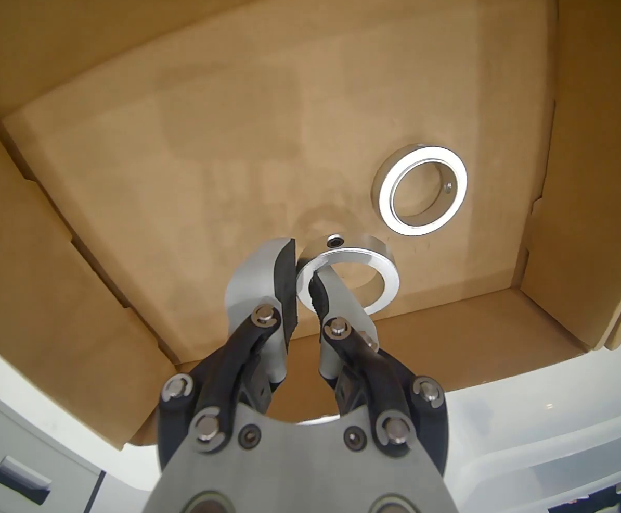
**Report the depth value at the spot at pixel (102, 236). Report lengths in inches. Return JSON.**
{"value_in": 5.8}

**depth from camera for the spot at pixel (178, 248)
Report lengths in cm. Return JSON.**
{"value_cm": 15.5}

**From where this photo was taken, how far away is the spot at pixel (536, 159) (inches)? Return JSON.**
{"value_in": 5.6}

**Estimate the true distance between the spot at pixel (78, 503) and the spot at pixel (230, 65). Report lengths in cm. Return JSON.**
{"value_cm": 87.9}

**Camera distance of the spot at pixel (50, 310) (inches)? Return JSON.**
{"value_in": 5.0}

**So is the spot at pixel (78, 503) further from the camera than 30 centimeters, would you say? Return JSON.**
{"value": true}

